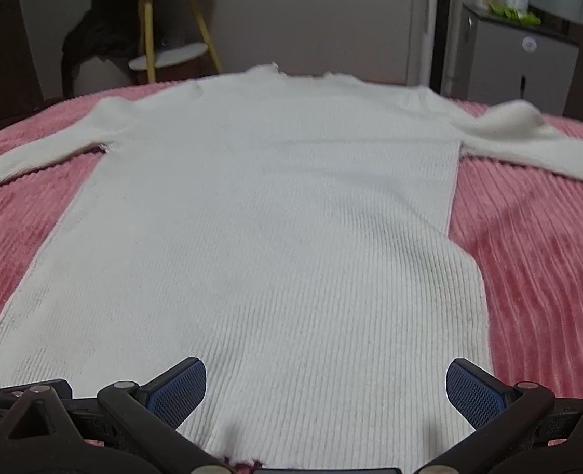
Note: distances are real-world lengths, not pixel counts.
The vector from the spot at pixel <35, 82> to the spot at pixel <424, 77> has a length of 249.3 centimetres.
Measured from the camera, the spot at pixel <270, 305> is 25.2 centimetres away.
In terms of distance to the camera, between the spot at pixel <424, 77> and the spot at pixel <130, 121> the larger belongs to the spot at pixel <424, 77>.
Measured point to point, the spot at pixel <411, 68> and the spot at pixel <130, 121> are 150.6 centimetres apart.
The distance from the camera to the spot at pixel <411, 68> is 161.6 centimetres.
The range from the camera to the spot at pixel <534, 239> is 27.3 centimetres.
